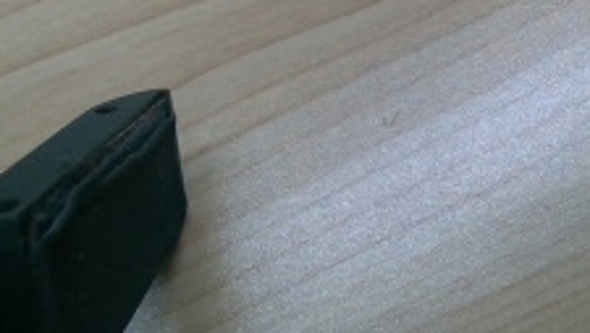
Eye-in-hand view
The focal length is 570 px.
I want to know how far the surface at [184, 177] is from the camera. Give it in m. 0.110
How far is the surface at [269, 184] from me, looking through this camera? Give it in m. 0.106
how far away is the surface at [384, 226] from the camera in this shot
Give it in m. 0.100
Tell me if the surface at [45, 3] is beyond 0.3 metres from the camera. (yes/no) No
